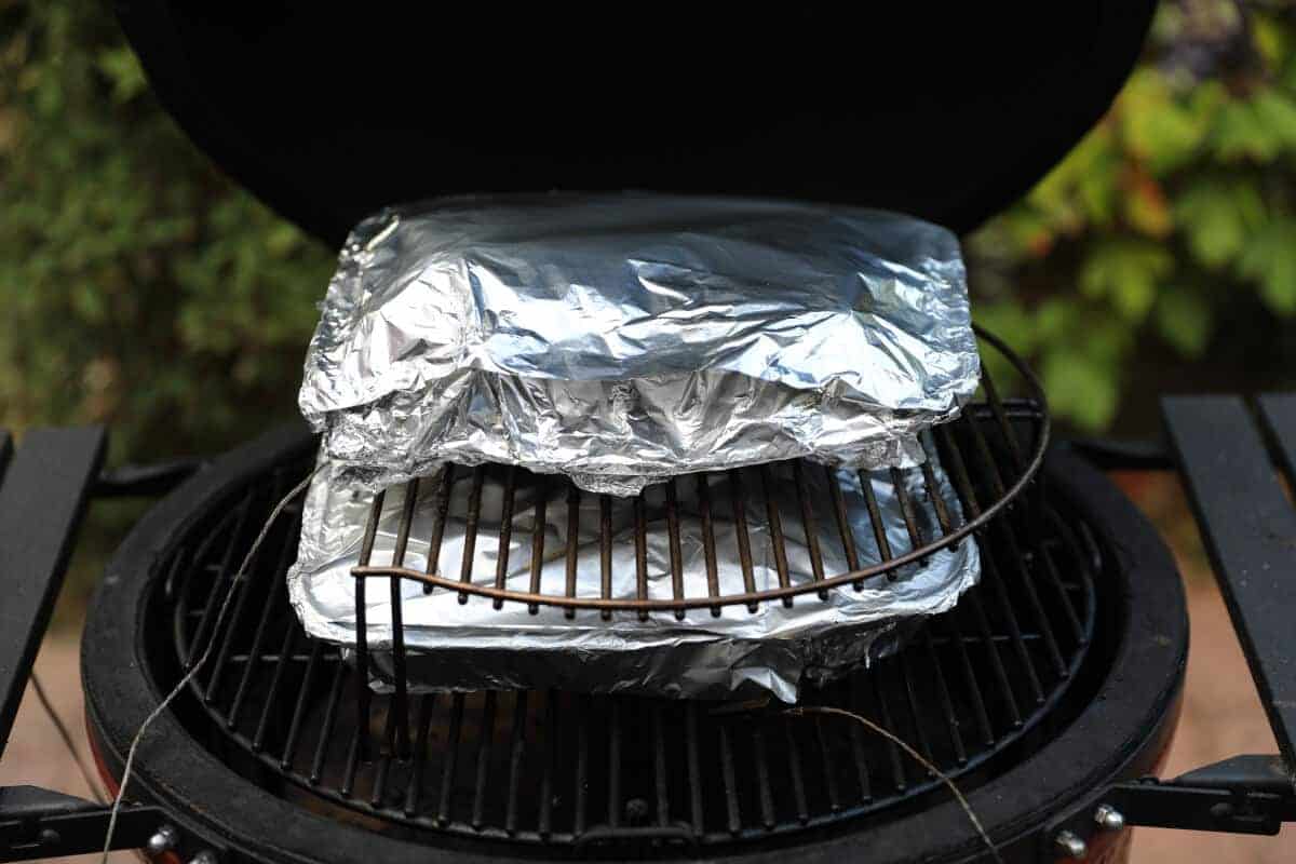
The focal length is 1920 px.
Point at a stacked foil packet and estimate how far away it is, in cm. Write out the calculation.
Location: (631, 417)
Endpoints: (320, 454), (973, 387)
Size in the image = √((973 − 320)² + (454 − 387)²) = 656 px
Physical size ≈ 31.6 cm
Depth = focal length × physical size / size in the image = 1920 × 31.6 / 656 = 92.5 cm
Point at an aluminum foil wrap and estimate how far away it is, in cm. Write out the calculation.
Location: (626, 636)
Endpoints: (289, 584), (973, 579)
Size in the image = √((973 − 289)² + (584 − 579)²) = 684 px
Physical size ≈ 32.9 cm
Depth = focal length × physical size / size in the image = 1920 × 32.9 / 684 = 92.4 cm
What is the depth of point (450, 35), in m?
1.102
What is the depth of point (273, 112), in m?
1.094
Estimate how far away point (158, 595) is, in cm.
104.7
